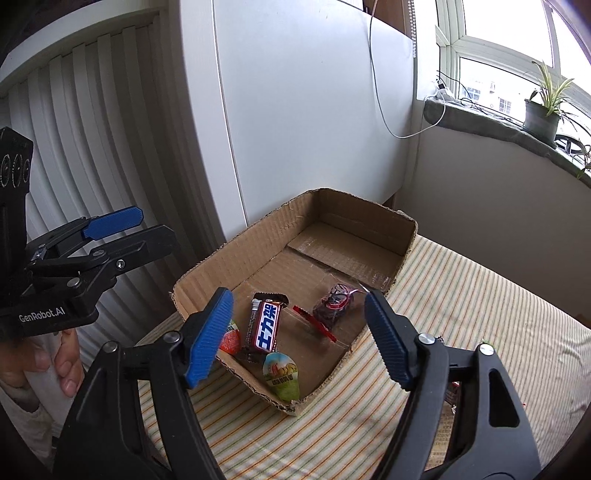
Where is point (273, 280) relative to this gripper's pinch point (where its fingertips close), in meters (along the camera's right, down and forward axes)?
(-0.030, 0.022, 0.150)

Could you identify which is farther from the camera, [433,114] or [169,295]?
[433,114]

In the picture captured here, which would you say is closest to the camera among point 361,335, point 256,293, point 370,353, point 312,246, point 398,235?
point 361,335

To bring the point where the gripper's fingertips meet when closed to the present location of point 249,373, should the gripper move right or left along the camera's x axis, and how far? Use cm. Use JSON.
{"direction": "left", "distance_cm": 4.6}

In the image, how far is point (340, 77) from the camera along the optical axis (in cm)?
30.4

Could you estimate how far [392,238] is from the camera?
28.9cm

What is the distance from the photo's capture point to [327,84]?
0.293 meters

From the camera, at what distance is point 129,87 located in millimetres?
195

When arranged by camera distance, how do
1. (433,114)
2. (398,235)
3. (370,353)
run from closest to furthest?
(370,353) → (398,235) → (433,114)

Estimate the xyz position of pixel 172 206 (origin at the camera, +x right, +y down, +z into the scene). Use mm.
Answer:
(-201, -43, 328)

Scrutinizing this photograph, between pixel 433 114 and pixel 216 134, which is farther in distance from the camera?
pixel 433 114

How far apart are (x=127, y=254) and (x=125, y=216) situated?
0.327 feet

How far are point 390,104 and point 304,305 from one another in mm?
497

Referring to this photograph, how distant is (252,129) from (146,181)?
184 millimetres

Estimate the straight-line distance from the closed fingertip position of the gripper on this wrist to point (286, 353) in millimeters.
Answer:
106

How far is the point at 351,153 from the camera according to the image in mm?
417

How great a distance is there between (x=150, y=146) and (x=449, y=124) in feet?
2.370

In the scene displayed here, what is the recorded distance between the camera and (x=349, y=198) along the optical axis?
312mm

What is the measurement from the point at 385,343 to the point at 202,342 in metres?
0.071

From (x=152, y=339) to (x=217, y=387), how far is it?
11.5 cm

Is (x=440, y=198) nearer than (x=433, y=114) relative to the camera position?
No

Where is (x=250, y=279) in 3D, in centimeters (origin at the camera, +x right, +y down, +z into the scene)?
(-5.9, 5.9, 28.1)

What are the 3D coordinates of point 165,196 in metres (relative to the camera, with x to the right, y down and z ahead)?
(-0.207, -0.058, 0.313)

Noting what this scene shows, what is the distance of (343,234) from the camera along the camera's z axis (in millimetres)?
337

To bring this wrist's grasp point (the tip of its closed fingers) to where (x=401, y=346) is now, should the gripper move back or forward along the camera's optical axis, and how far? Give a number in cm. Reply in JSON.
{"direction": "back", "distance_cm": 6.2}

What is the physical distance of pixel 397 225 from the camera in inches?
10.87

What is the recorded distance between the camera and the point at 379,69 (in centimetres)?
36.4
